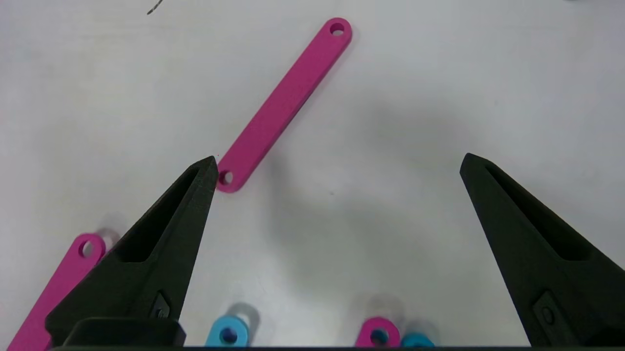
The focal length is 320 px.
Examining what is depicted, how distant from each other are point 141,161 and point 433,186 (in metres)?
0.177

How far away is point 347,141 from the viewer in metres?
0.188

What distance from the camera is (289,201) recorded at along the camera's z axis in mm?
184

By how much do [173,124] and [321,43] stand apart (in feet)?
0.346

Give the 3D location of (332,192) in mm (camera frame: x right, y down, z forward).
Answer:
(10, 8, 183)

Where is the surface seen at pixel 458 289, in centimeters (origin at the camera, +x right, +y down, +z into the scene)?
(7.6, 5.8, 16.7)

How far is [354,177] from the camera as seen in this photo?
183 millimetres

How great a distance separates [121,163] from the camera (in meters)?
0.200

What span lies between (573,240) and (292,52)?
0.175 metres

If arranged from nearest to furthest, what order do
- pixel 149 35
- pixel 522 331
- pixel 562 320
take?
1. pixel 562 320
2. pixel 522 331
3. pixel 149 35

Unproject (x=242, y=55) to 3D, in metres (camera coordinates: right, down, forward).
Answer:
(-0.047, -0.081, 0.206)

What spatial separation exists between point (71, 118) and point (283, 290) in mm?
181

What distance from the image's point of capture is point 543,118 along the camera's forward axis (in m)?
0.180

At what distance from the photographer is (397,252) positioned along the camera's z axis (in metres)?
0.173

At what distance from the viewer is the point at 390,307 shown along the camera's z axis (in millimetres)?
168

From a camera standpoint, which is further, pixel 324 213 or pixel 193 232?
pixel 324 213

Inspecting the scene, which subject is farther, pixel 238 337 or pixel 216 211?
pixel 216 211

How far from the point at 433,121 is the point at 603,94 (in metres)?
0.095

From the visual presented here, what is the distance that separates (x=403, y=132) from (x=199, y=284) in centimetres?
14.6

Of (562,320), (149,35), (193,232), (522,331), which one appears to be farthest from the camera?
(149,35)

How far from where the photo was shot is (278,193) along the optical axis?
0.610 feet

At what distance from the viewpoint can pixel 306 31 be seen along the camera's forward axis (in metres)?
0.205

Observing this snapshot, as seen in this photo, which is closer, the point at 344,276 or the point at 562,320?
the point at 562,320
